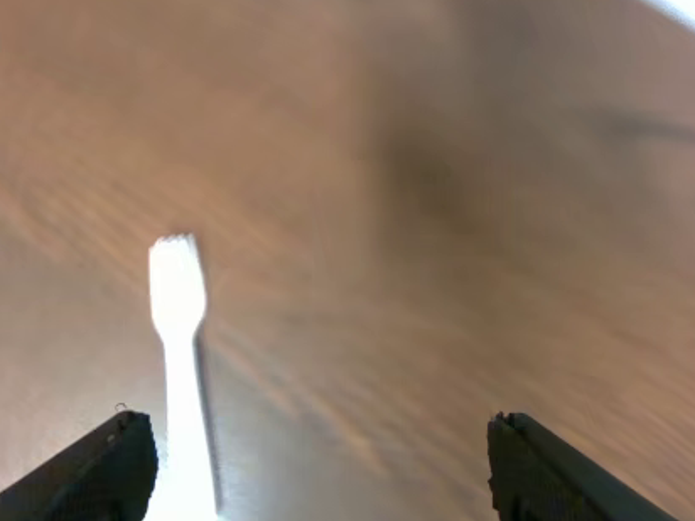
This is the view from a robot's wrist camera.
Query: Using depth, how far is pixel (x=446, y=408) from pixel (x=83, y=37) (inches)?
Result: Somewhere around 12.6 inches.
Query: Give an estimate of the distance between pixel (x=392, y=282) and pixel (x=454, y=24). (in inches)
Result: About 6.8 inches apart.
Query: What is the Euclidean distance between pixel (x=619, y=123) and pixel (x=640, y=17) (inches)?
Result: That's roughly 3.0 inches.
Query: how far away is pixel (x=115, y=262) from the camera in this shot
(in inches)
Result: It's 12.5 inches away.
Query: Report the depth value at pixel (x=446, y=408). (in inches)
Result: It's about 12.7 inches away.
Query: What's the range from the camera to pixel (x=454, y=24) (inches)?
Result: Depth: 14.0 inches.
